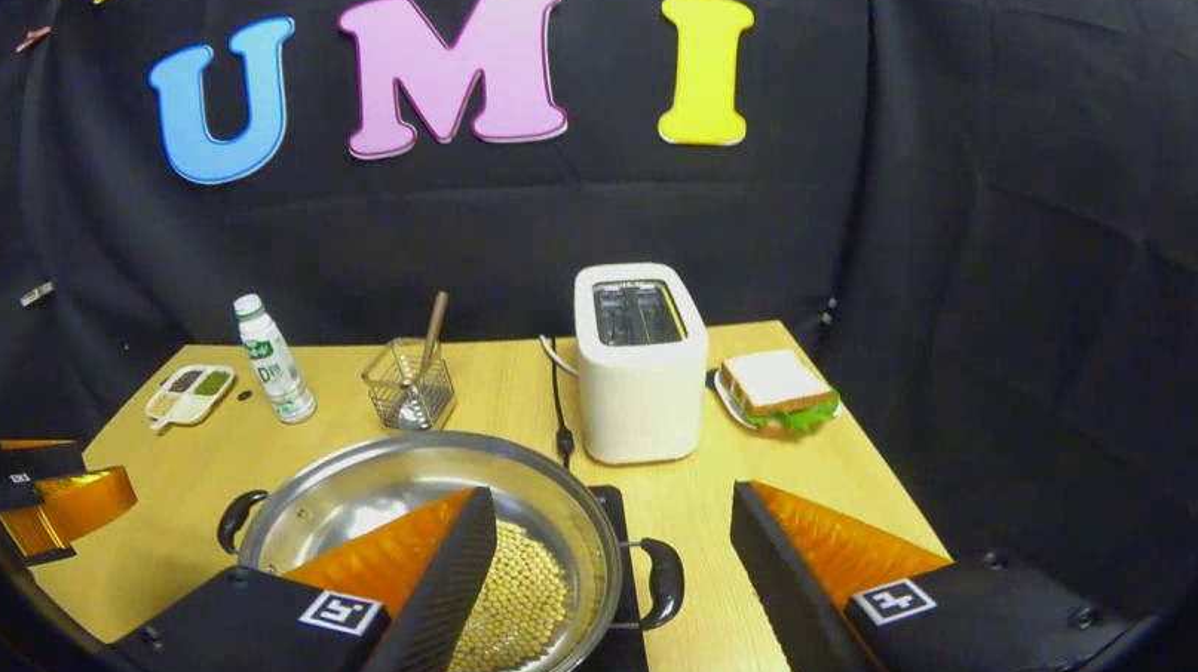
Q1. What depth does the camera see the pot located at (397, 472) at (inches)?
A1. Its depth is about 14.3 in.

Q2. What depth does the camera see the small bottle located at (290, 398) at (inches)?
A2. Its depth is about 21.3 in.

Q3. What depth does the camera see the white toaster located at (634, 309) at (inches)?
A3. Its depth is about 20.9 in.

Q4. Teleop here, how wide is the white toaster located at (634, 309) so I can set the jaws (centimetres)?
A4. Just about 12.1 cm.

